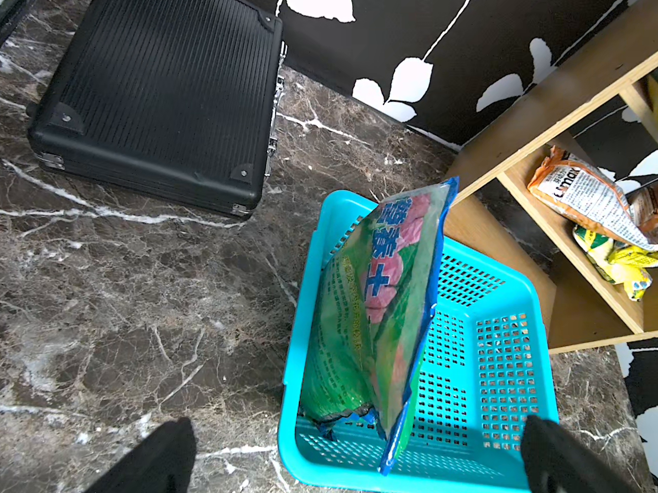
Given point (x=439, y=353) and point (x=105, y=417), return the one closer to the camera.
[a] point (x=439, y=353)
[b] point (x=105, y=417)
-> [b]
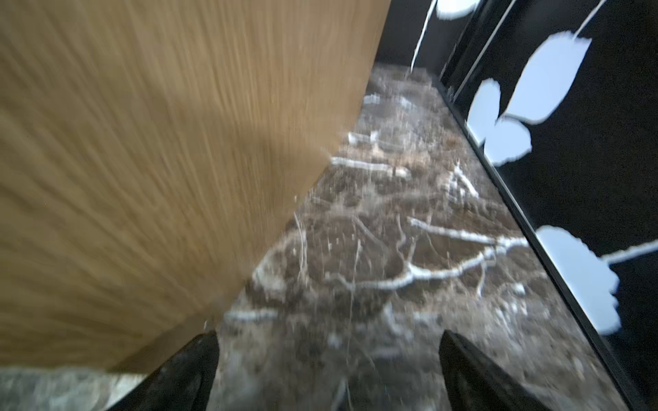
Given point (x=426, y=283) and point (x=244, y=87), return the one closer to the camera.
[a] point (x=426, y=283)
[b] point (x=244, y=87)
-> [b]
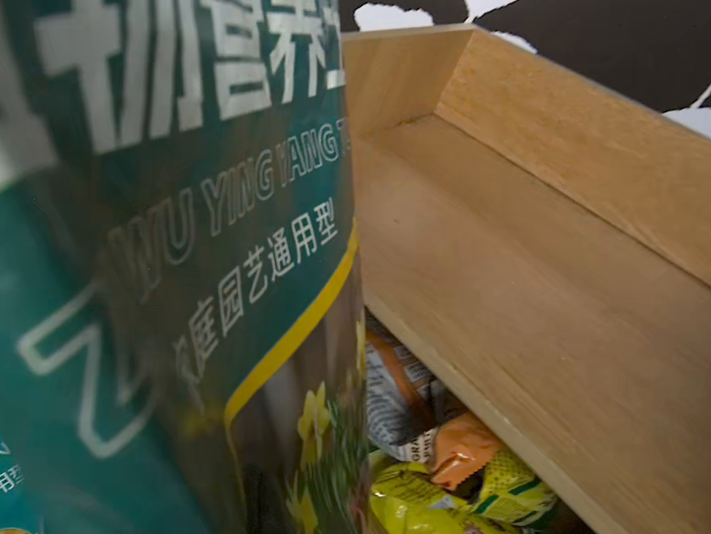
Given point (x=278, y=183) and point (x=529, y=77), return the one closer to the camera.
[a] point (x=529, y=77)
[b] point (x=278, y=183)
-> [b]
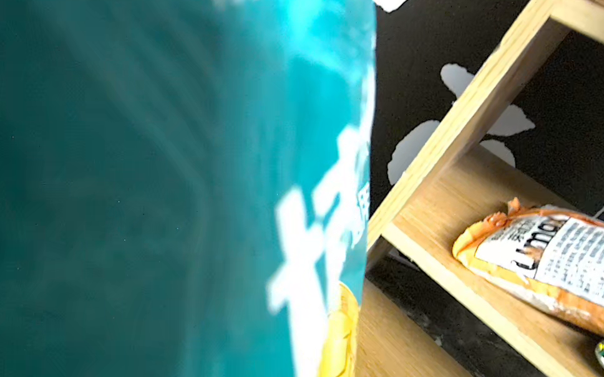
Given point (x=598, y=211) and point (x=442, y=43), return the one closer to the camera.
[a] point (x=598, y=211)
[b] point (x=442, y=43)
-> [b]
